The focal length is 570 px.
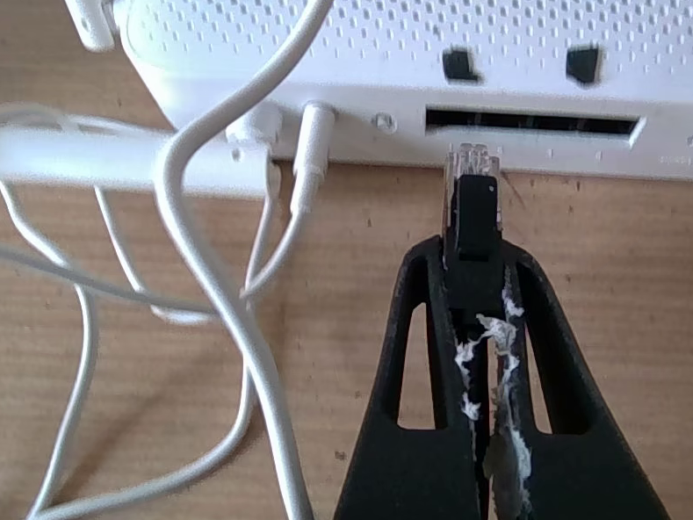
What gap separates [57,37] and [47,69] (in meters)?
0.01

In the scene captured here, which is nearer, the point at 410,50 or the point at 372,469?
the point at 372,469

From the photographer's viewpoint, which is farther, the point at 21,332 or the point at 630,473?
the point at 21,332

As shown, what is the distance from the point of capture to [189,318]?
0.508 ft

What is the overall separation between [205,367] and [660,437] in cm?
11.3

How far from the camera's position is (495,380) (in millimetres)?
91

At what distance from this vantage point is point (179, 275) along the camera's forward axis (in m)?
0.16

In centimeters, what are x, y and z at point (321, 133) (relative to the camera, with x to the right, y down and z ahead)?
(-0.6, -3.1, 14.4)

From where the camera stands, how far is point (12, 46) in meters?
0.20

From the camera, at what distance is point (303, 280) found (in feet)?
0.51

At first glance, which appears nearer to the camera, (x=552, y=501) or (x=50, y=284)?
(x=552, y=501)

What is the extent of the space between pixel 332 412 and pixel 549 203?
82 mm

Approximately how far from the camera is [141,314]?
158mm

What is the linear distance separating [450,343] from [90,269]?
11.2cm

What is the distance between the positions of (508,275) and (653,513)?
0.154ft

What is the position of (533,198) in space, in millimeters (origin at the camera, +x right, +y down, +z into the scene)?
(53, -18, 157)

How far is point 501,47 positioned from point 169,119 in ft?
0.30

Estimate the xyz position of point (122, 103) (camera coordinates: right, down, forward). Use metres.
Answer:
(-0.067, -0.048, 0.187)

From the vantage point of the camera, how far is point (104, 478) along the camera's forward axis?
0.14m

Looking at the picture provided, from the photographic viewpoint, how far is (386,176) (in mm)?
165

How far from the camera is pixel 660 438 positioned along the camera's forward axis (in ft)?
0.42
